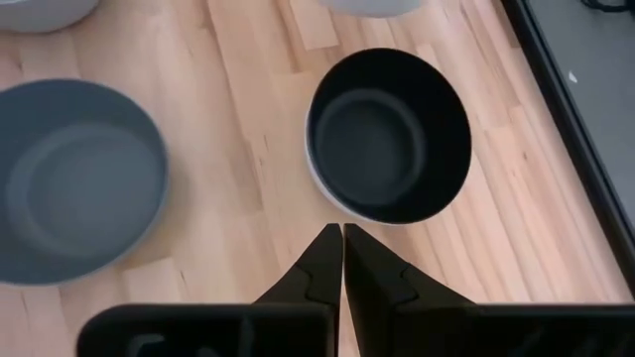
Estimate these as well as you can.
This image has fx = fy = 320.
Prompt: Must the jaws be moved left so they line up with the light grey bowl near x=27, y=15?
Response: yes

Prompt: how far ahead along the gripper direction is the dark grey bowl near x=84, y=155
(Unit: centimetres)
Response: The axial distance from the jaws to the dark grey bowl near x=84, y=155 is 19.0 centimetres.

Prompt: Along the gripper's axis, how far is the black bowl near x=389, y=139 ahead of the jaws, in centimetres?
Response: Moving straight along its axis, the tool tip reaches the level of the black bowl near x=389, y=139 after 24.5 centimetres.

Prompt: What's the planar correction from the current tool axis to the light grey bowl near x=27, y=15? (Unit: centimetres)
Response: To line the gripper up with the light grey bowl near x=27, y=15 in its own frame, it should move 26.7 centimetres to the left and 9.3 centimetres up.

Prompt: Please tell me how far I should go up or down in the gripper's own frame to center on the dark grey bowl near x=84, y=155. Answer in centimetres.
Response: The gripper's vertical error to the dark grey bowl near x=84, y=155, expressed in its own frame, is 2.7 centimetres down.

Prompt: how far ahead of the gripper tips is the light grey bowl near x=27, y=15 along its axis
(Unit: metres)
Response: Counting only the direction the gripper points, the light grey bowl near x=27, y=15 is ahead of the jaw tips by 0.221 metres.

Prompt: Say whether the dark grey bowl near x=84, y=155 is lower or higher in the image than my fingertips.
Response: In the image, the dark grey bowl near x=84, y=155 appears higher than the fingertips.

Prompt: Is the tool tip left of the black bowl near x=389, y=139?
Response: yes

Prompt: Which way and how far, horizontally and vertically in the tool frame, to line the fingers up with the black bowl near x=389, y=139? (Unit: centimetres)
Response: To center the black bowl near x=389, y=139 on the tool axis, the gripper moves 6.8 centimetres to the right and 2.5 centimetres down.

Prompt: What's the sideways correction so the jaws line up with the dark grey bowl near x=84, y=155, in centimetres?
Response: The arm's lateral step to align the jaws with the dark grey bowl near x=84, y=155 is 22.6 centimetres to the left.

